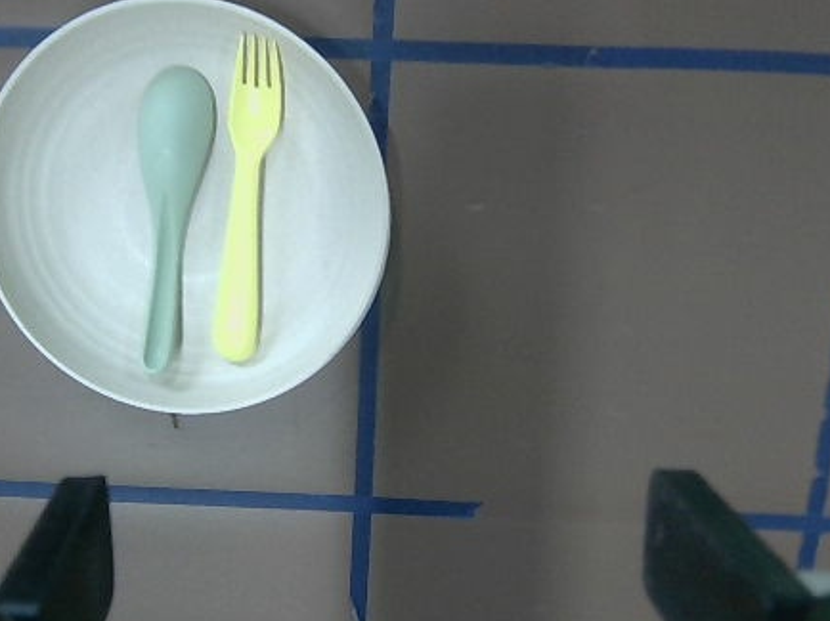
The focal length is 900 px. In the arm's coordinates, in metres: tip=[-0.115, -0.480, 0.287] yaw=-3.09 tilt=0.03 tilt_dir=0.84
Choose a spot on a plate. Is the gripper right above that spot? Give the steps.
Plate: pixel (60, 207)
Where the gripper would land: (360, 221)
Gap right in the picture ≈ -0.148 m
Gap up in the picture ≈ 0.009 m
Picture right, in the arm's axes = (cos(yaw), sin(yaw)) = (cos(-3.09), sin(-3.09)) = (-0.999, -0.052)
Picture up, in the arm's axes = (-sin(yaw), cos(yaw)) = (0.052, -0.999)
Move = gap right × picture right + gap up × picture up = -0.148 × (-0.999, -0.052) + 0.009 × (0.052, -0.999) = (0.148, -0.001) m
New position = tip + move = (-0.115, -0.480) + (0.148, -0.001) = (0.033, -0.481) m
Length of the move = √(0.148² + (-0.001)²) = 0.148 m
Lined up (within 0.02 m)? 0.148 ≥ 0.02, so no
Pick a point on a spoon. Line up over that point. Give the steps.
Spoon: pixel (178, 102)
Where the gripper would land: (360, 221)
Gap right in the picture ≈ -0.085 m
Gap up in the picture ≈ 0.058 m
Picture right, in the arm's axes = (cos(yaw), sin(yaw)) = (cos(-3.09), sin(-3.09)) = (-0.999, -0.052)
Picture up, in the arm's axes = (-sin(yaw), cos(yaw)) = (0.052, -0.999)
Move = gap right × picture right + gap up × picture up = -0.085 × (-0.999, -0.052) + 0.058 × (0.052, -0.999) = (0.088, -0.054) m
New position = tip + move = (-0.115, -0.480) + (0.088, -0.054) = (-0.027, -0.534) m
Length of the move = √(0.088² + (-0.054)²) = 0.103 m
Lined up before the move (within 0.02 m)? 0.103 ≥ 0.02, so no
